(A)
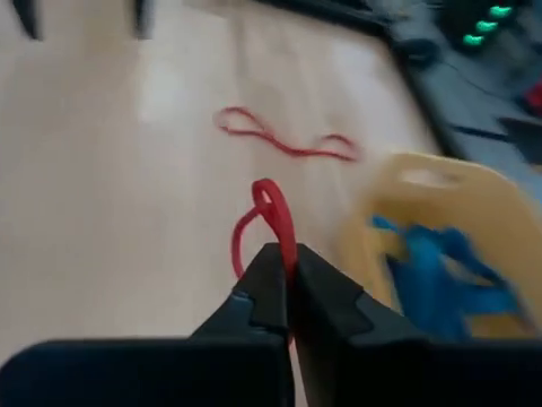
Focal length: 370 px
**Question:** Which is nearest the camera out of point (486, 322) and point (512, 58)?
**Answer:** point (486, 322)

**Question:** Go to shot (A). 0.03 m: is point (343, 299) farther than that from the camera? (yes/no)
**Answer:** yes

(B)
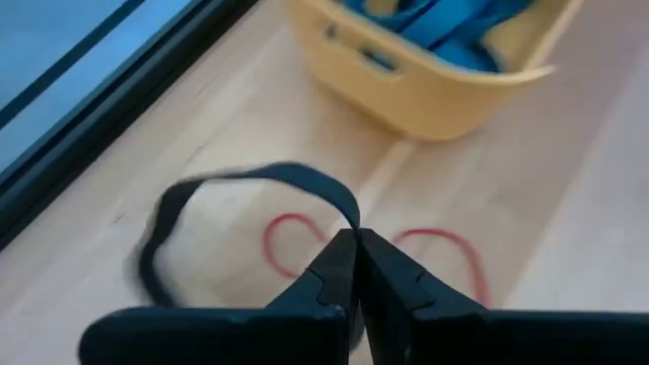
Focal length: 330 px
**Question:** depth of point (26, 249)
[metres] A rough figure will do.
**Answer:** 0.19

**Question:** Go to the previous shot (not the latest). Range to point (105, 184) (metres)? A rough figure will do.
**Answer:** 0.25

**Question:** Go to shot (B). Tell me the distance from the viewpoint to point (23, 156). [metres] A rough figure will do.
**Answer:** 0.19

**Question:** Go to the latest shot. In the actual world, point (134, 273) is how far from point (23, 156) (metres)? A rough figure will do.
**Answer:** 0.10

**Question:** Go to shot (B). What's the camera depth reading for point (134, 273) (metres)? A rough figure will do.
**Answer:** 0.18

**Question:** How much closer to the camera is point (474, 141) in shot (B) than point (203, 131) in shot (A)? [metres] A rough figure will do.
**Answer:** 0.11

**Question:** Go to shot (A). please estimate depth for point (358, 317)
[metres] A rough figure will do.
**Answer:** 0.07

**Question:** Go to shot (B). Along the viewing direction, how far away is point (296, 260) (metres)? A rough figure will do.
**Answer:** 0.18

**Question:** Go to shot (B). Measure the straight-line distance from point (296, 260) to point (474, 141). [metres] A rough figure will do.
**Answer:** 0.13

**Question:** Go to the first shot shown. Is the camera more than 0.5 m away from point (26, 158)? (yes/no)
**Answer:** no

